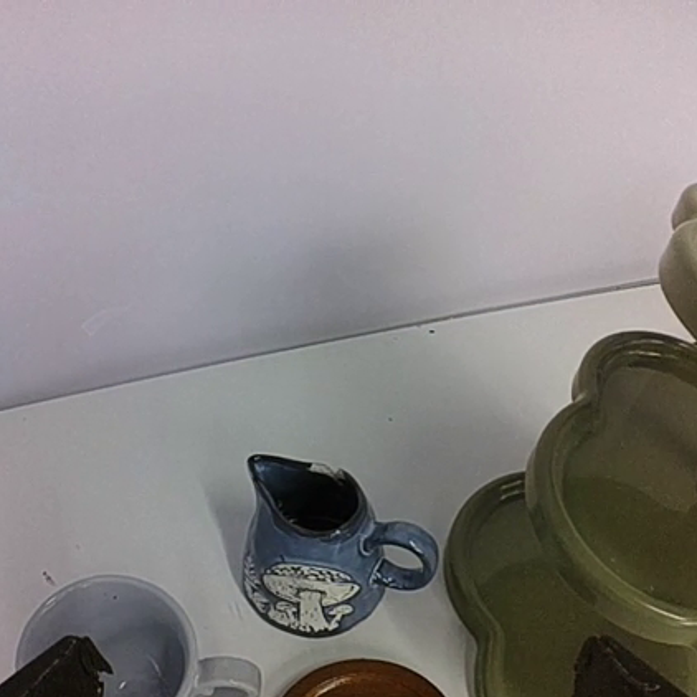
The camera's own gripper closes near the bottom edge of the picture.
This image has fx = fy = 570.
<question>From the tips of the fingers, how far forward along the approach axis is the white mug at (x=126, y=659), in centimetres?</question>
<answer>11.7 cm</answer>
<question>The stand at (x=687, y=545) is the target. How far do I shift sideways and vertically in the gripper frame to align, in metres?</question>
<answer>right by 0.163 m, then down by 0.075 m</answer>
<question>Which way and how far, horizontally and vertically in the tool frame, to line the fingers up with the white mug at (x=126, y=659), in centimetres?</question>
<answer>left by 11.6 cm, then down by 16.0 cm</answer>
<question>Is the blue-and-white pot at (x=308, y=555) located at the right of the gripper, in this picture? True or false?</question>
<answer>false</answer>
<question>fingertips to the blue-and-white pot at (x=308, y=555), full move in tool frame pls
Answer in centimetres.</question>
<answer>left by 1.7 cm, then down by 12.1 cm, then forward by 16.7 cm</answer>
